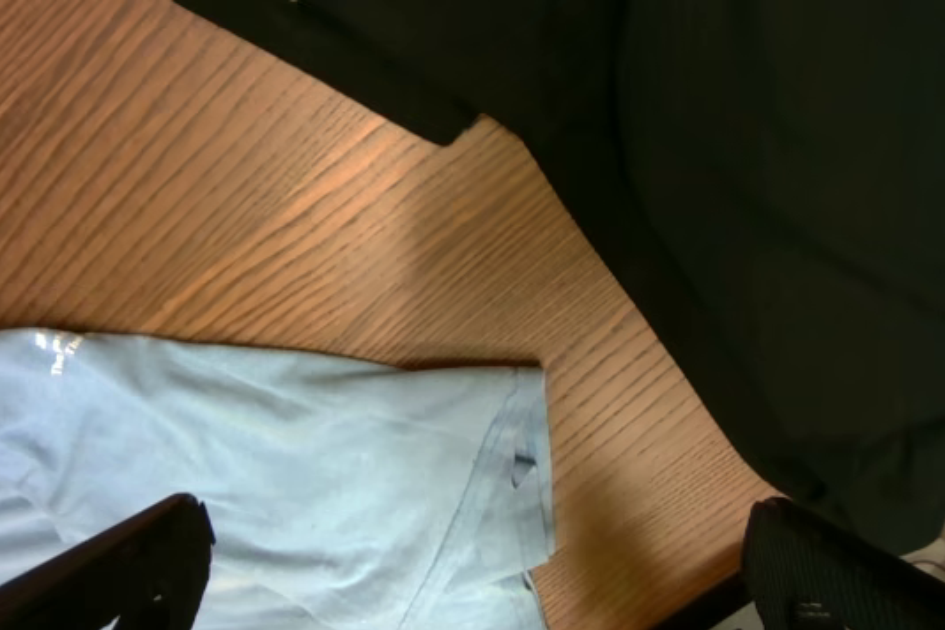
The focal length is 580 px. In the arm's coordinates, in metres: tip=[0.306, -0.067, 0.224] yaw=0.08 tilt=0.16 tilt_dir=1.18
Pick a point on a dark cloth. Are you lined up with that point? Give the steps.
Dark cloth: pixel (790, 147)
Going straight down, the gripper lands at: (448, 261)
Error right in the image ≈ 0.181 m
Error up in the image ≈ 0.061 m
Image right, in the arm's axes = (cos(yaw), sin(yaw)) = (cos(0.08), sin(0.08)) = (0.997, 0.080)
Image up, in the arm's axes = (-sin(yaw), cos(yaw)) = (-0.080, 0.997)
Move = error right × image right + error up × image up = 0.181 × (0.997, 0.080) + 0.061 × (-0.080, 0.997) = (0.176, 0.075) m
Target = tip + move = (0.306, -0.067) + (0.176, 0.075) = (0.482, 0.008) m
Distance to move = √(0.176² + 0.075²) = 0.191 m
Lined up (within 0.02 m)? 0.191 ≥ 0.02, so no
